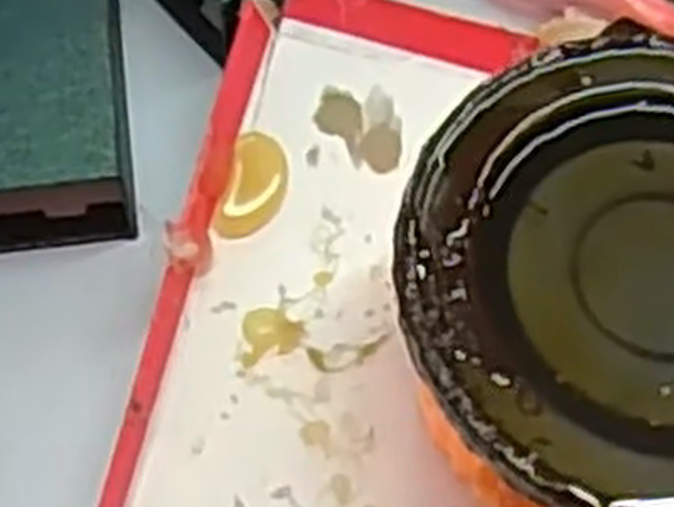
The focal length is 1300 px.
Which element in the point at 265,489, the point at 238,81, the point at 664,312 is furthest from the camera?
the point at 238,81

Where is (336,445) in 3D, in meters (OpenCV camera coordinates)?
(0.000, 0.049, 0.339)

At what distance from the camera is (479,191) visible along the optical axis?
291 millimetres

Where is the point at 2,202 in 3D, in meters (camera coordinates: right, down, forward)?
(-0.096, -0.015, 0.376)

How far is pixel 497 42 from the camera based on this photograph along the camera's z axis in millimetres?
383

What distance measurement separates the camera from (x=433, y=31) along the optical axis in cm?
38.4

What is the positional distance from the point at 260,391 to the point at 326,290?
0.108 ft

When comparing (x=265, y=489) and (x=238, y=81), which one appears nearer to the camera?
(x=265, y=489)

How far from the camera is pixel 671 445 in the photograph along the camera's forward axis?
0.892 feet

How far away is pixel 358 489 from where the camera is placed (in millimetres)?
335

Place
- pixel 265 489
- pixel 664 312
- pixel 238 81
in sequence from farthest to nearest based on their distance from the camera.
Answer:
pixel 238 81
pixel 265 489
pixel 664 312

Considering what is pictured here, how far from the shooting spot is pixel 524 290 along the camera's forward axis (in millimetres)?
287

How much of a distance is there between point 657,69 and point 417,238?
7.3 centimetres

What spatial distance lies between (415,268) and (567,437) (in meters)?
0.047

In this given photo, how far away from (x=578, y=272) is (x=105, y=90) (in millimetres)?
147

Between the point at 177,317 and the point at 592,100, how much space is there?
4.74 inches

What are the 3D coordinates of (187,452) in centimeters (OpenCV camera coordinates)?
(-3.8, 5.0, 33.5)

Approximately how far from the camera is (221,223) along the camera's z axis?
0.358 meters

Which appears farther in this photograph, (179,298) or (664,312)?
(179,298)

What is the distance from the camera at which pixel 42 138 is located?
352 millimetres

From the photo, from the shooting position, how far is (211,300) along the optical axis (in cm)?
35.2

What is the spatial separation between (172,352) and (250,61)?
8.7 centimetres
